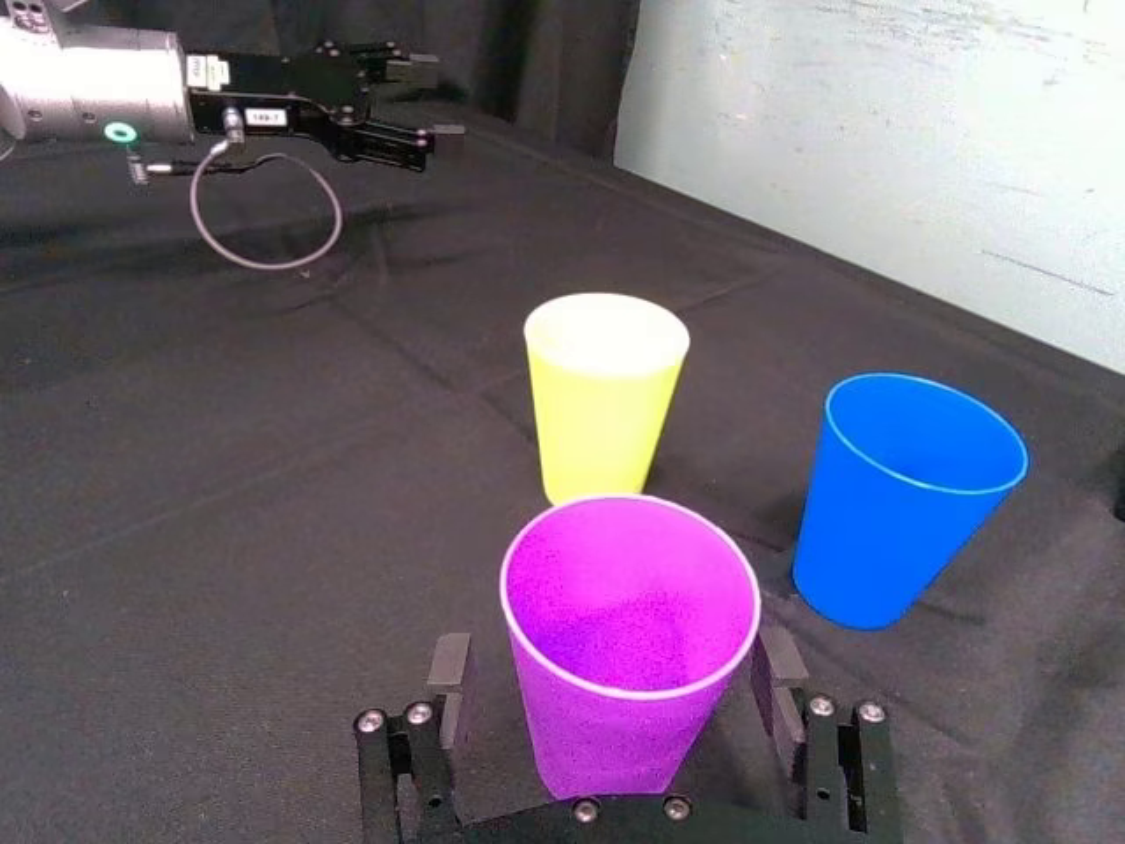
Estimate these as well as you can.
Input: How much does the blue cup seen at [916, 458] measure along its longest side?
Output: 92 mm
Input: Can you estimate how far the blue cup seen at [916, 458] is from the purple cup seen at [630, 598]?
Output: 142 mm
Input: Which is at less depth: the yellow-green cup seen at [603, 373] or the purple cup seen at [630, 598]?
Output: The purple cup
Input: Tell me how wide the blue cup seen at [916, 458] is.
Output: 57 mm
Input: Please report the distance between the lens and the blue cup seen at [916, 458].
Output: 264 mm
